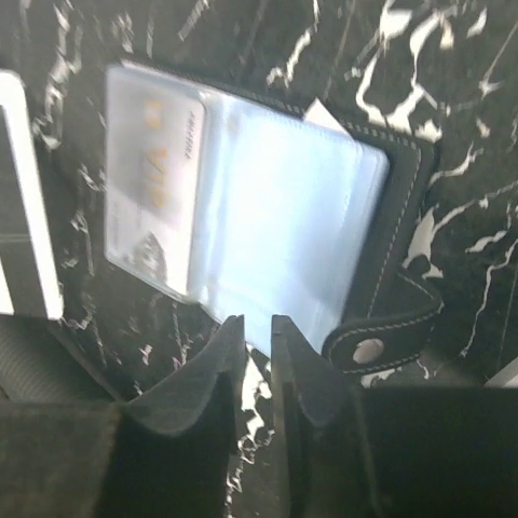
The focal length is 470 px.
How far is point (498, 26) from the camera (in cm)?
12.0
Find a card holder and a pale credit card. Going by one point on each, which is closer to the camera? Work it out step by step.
Card holder: pixel (394, 302), depth ≈ 16.0 cm
Pale credit card: pixel (155, 118), depth ≈ 19.4 cm
Compare the depths: 16.0 < 19.4
Answer: card holder
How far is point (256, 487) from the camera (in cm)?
24.4
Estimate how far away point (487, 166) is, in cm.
13.0
